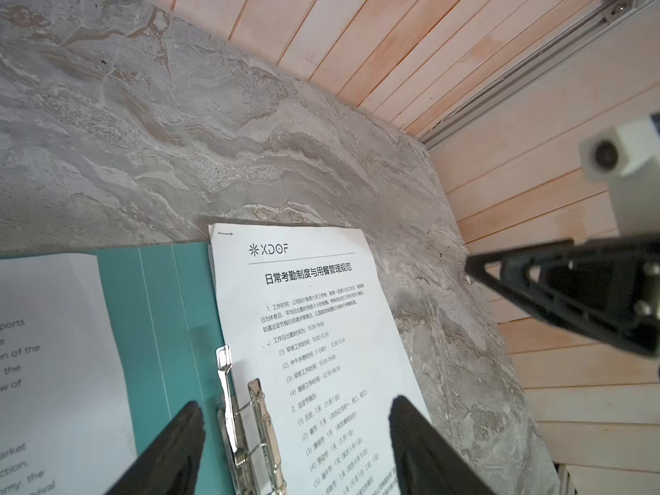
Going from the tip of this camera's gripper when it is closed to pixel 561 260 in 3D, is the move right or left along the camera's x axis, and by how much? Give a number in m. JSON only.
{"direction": "right", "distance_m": 0.152}

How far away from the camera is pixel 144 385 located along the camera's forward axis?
143 mm

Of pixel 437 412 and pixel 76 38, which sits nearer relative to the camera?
pixel 76 38

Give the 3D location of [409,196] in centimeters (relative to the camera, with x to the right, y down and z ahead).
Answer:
(13.9, -8.5, 52.3)

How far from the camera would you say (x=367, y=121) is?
0.505m

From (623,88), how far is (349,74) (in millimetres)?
492

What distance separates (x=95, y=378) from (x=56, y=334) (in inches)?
1.11

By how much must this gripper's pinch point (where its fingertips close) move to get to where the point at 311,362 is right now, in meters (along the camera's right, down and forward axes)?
(-0.005, 0.038, 0.141)

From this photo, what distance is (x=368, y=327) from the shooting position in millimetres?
303

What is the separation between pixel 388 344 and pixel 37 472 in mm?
287

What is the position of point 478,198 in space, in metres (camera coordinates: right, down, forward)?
(0.346, -0.107, 0.709)

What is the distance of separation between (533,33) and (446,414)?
0.628 meters

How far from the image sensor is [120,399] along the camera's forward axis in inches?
5.26

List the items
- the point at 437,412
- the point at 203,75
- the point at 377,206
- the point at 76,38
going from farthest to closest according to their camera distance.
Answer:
the point at 377,206 > the point at 437,412 > the point at 203,75 > the point at 76,38

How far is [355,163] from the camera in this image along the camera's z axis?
1.380 feet

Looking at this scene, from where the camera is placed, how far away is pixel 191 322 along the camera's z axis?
0.174 m

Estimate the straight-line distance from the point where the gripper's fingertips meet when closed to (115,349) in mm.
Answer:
116

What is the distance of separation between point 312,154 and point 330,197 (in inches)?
2.23

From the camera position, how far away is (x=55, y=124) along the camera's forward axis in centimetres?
15.4

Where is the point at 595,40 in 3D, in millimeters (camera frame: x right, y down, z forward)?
(477, -352, 578)

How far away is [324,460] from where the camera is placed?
211 mm

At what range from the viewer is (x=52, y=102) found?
157 millimetres

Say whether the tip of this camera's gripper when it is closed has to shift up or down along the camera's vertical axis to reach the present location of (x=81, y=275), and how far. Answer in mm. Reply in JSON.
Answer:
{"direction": "up", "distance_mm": 38}

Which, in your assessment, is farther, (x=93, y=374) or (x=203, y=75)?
(x=203, y=75)

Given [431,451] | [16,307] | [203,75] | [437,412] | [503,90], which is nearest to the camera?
[431,451]

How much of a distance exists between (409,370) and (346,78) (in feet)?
1.395
